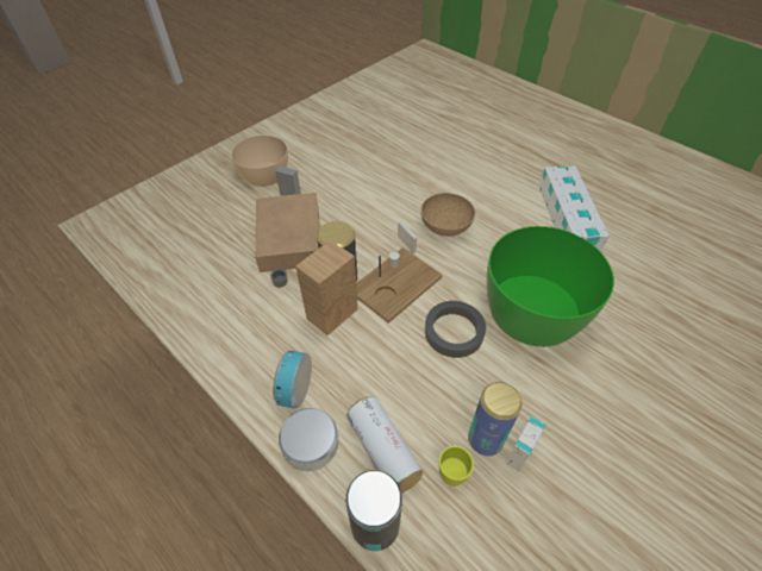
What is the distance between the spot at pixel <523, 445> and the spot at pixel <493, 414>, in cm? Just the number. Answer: 8
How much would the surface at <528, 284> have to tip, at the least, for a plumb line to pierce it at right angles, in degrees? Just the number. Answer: 0
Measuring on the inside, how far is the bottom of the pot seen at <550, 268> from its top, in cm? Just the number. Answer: 11
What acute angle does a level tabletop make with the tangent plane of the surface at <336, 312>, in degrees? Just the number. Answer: 90
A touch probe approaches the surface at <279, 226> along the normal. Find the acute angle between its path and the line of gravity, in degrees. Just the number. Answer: 0
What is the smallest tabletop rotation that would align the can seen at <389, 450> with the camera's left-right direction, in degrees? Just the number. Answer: 60
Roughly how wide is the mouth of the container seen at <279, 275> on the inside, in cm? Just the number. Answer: 2
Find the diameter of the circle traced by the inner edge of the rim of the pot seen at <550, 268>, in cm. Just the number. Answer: 19
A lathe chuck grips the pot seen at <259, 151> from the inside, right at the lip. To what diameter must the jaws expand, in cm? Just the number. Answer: 12
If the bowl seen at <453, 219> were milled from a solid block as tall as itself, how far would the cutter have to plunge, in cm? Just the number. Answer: 4
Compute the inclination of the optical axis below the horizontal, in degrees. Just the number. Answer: 51
